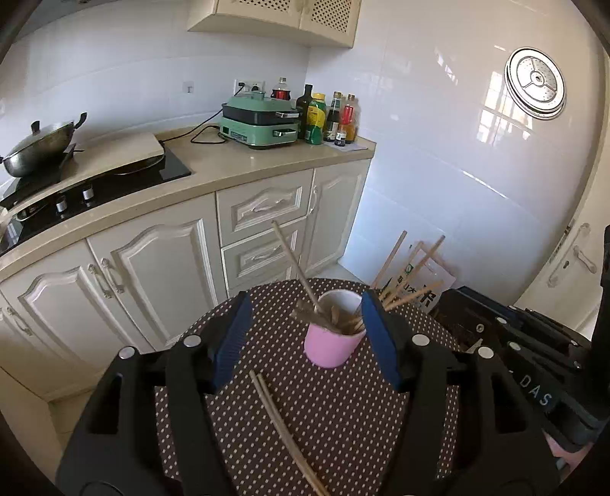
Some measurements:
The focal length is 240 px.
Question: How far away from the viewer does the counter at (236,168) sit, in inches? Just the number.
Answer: 27.0

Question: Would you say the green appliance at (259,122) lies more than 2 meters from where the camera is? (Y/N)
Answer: N

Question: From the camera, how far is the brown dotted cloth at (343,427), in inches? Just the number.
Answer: 9.8

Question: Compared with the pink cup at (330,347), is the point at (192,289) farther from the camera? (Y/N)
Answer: Y

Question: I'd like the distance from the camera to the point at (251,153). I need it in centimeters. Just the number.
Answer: 80.8

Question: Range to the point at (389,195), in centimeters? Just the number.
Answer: 111.3

